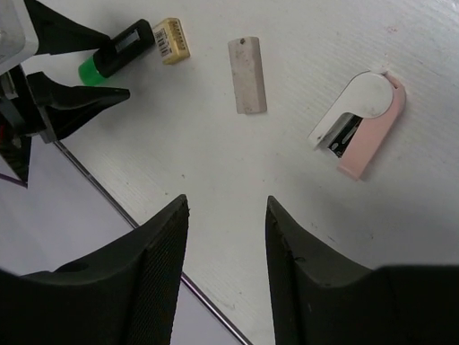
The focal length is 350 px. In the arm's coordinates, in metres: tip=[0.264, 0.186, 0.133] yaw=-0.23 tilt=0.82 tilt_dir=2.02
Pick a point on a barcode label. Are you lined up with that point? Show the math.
Barcode label: pixel (162, 40)
Spot straight below the gripper: (322, 151)
Error right in the image ≈ -0.144 m
Error up in the image ≈ 0.073 m
Image right, in the arm's axes = (cos(yaw), sin(yaw)) = (cos(-0.23), sin(-0.23)) = (0.974, -0.228)
Image up, in the arm's axes = (-sin(yaw), cos(yaw)) = (0.228, 0.974)
Move = error right × image right + error up × image up = -0.144 × (0.974, -0.228) + 0.073 × (0.228, 0.974) = (-0.124, 0.104) m
Target = tip + move = (0.264, 0.186) + (-0.124, 0.104) = (0.140, 0.290) m
Length of the move = √((-0.124)² + 0.104²) = 0.162 m
Lined up (within 0.02 m)? 0.162 ≥ 0.02, so no
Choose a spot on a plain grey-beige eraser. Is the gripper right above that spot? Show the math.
Plain grey-beige eraser: pixel (244, 50)
Spot straight below the gripper: (322, 151)
Error right in the image ≈ -0.065 m
Error up in the image ≈ 0.065 m
Image right, in the arm's axes = (cos(yaw), sin(yaw)) = (cos(-0.23), sin(-0.23)) = (0.974, -0.228)
Image up, in the arm's axes = (-sin(yaw), cos(yaw)) = (0.228, 0.974)
Move = error right × image right + error up × image up = -0.065 × (0.974, -0.228) + 0.065 × (0.228, 0.974) = (-0.048, 0.078) m
Target = tip + move = (0.264, 0.186) + (-0.048, 0.078) = (0.216, 0.264) m
Length of the move = √((-0.048)² + 0.078²) = 0.092 m
Lined up (within 0.02 m)? 0.092 ≥ 0.02, so no
